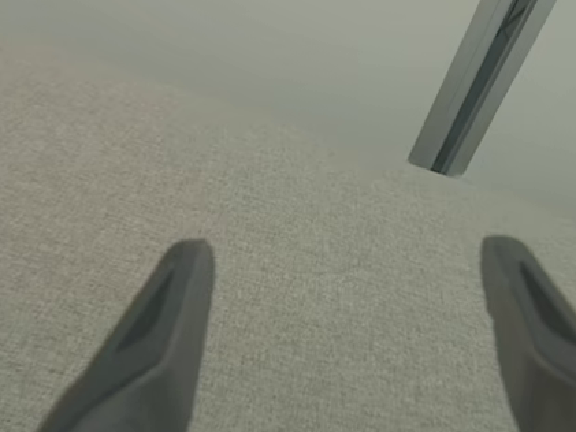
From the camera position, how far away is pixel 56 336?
0.236 meters

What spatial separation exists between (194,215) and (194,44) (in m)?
0.461

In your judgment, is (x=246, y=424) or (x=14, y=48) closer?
(x=246, y=424)

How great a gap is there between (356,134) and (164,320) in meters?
0.688

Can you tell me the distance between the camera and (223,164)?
0.373 m

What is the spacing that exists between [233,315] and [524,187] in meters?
0.599

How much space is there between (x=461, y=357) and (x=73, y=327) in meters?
0.156

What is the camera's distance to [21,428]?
20.6cm

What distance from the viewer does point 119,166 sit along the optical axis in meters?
0.336

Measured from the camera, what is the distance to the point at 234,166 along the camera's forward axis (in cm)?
37.4

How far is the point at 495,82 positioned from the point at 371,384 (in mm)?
547

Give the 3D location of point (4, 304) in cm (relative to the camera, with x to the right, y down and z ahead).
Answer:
(-9.8, 3.1, 24.3)

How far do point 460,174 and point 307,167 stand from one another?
426 millimetres

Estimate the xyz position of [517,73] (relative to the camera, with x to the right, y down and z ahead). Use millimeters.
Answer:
(251, -156, 712)

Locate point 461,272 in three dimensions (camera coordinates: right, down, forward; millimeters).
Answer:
(91, 30, 345)

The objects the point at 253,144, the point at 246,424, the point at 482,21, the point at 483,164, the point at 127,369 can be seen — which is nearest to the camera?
the point at 127,369

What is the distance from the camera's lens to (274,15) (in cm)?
70.7

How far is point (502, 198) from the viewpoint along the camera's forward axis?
1.523 ft

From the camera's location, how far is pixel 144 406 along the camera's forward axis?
0.080m

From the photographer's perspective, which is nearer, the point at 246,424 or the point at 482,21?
the point at 246,424

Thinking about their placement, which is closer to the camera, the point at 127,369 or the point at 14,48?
the point at 127,369

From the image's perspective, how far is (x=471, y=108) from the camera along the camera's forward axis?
2.452ft

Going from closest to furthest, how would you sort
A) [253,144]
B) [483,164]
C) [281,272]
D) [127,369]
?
[127,369]
[281,272]
[253,144]
[483,164]
